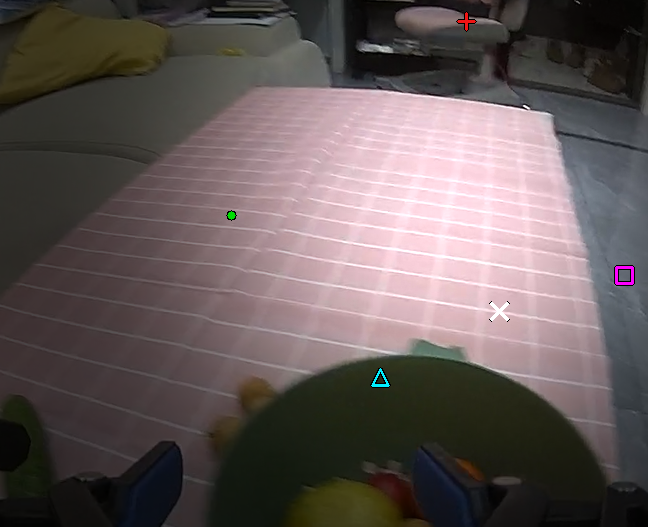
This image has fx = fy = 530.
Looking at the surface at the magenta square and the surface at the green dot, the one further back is the surface at the magenta square.
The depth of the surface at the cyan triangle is 30.5cm.
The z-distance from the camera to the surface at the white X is 46.6cm.
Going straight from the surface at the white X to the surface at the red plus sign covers 187.7cm.
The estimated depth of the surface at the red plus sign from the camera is 197.7cm.
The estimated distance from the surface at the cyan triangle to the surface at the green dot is 36.9cm.
